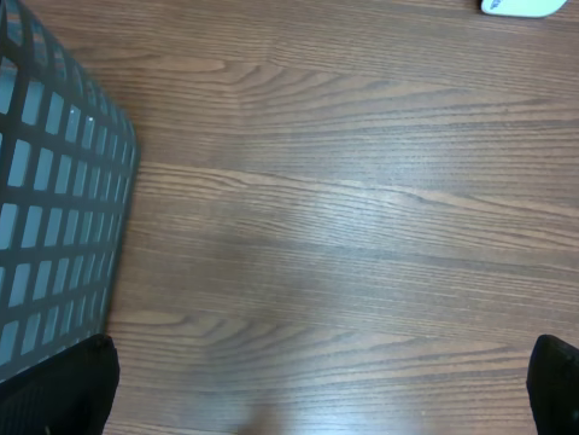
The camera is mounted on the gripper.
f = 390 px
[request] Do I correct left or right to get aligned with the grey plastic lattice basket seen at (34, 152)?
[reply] left
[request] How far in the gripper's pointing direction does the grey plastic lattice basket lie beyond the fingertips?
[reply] 0.153 meters
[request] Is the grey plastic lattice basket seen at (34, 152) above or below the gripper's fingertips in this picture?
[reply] above
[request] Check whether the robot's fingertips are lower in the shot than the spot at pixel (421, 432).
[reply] no
